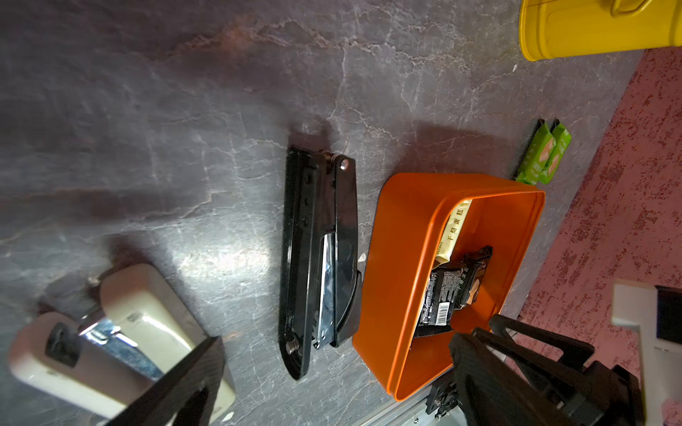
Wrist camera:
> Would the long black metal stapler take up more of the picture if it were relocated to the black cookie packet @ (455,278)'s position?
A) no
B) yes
A) no
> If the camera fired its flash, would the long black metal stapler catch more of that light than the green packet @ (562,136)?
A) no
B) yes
B) yes
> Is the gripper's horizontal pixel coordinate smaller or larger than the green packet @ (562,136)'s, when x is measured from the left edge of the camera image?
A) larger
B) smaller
B) smaller
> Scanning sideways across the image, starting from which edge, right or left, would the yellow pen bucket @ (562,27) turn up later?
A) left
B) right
A) left
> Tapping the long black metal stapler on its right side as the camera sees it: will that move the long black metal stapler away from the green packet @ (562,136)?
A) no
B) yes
B) yes
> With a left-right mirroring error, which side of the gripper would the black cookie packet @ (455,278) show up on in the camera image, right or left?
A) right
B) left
B) left
